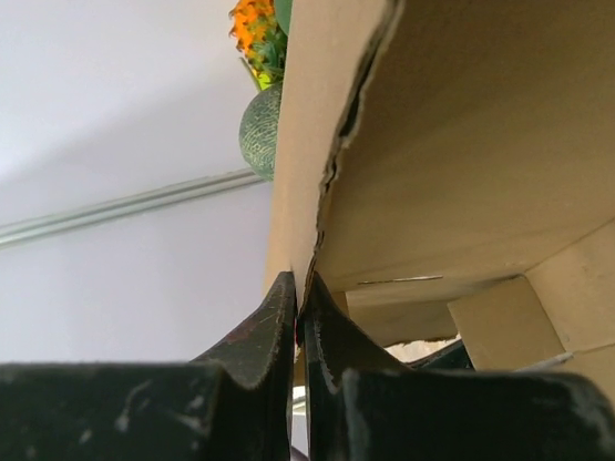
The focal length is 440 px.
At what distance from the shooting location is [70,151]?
2.293 ft

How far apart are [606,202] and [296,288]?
0.549 feet

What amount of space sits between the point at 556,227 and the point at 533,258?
50 millimetres

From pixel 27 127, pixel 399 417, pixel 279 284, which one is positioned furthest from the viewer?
pixel 27 127

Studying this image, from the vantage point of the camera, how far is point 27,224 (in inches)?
32.46

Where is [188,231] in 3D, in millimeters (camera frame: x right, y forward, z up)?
(-240, 885, -1)

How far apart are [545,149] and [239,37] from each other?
39.6cm

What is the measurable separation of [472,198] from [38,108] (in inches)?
24.83

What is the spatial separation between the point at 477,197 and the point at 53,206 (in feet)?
2.77

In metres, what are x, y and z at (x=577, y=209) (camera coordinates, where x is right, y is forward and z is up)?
(0.130, 0.205, 0.010)

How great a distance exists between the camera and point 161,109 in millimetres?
682

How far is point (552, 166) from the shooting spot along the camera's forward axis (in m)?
0.16

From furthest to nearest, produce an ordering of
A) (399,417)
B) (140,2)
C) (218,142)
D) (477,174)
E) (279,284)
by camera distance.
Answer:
1. (218,142)
2. (140,2)
3. (477,174)
4. (279,284)
5. (399,417)

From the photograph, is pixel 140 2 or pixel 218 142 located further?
pixel 218 142

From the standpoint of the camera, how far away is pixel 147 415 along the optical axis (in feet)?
0.10

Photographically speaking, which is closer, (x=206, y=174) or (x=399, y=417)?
(x=399, y=417)

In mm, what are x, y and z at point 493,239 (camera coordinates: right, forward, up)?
(96, 222, -5)

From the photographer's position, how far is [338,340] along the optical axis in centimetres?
8.7

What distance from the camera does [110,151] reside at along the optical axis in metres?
0.73

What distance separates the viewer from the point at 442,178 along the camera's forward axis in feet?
0.52

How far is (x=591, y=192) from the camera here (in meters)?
0.19

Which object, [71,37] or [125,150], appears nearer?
[71,37]

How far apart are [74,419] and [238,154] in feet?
2.83
